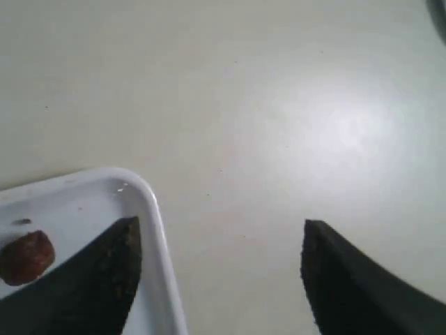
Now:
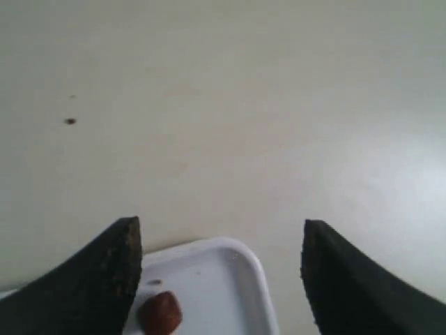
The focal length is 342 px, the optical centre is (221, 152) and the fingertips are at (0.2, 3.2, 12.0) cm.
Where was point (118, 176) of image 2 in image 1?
out of view
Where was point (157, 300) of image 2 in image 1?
[21, 242]
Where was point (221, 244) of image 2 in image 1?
[106, 175]
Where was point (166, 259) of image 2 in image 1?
[35, 195]
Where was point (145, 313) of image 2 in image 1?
[6, 258]
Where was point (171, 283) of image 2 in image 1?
[43, 222]
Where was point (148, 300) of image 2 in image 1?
[10, 243]
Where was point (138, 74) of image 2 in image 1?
out of view
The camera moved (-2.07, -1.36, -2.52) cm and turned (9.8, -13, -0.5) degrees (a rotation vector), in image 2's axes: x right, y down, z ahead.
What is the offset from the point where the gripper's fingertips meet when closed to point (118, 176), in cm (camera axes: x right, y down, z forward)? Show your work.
Same point in image 1: out of view, so can't triangulate
Depth ≈ 22.0 cm
Right of the camera = (x − centre x) × depth ÷ focal length = (118 − 221) × 22.0 ÷ 342 = -6.6 cm
Down from the camera = (y − centre y) × depth ÷ focal length = (176 − 152) × 22.0 ÷ 342 = 1.5 cm
From the fingertips = (right, down, depth) − fingertips = (-6.6, 1.5, 22.0) − (0.2, 3.2, 12.0) = (-6.8, -1.7, 10.0) cm
Would closing now pinch that exact spot? no
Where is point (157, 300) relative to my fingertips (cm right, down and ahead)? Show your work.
Same point in image 1: (21, 242)
Lens distortion: small
Without the rotation = (21, 242) rotated by (-9.8, 13, 0.5) degrees = (105, 294)
Parallax in x = 105 − 157 = -52 px
Pixels from centre = 105 − 221 = -116 px
Depth = (focal length × move right − pixels from centre × move ahead) ÷ parallax = (342 × (-2.07) − (-116) × (-2.52)) ÷ (-52) = (-707.94 − 292.32) ÷ (-52) = -1000.26 ÷ (-52) = 19.2 cm
Right of the camera = (x − centre x) × depth ÷ focal length = (157 − 221) × 19.2 ÷ 342 = -3.6 cm
Down from the camera = (y − centre y) × depth ÷ focal length = (300 − 152) × 19.2 ÷ 342 = 8.3 cm
From the fingertips = (right, down, depth) − fingertips = (-3.6, 8.3, 19.2) − (0.2, 3.2, 12.0) = (-3.8, 5.1, 7.2) cm
Would closing now pinch that exact spot? no
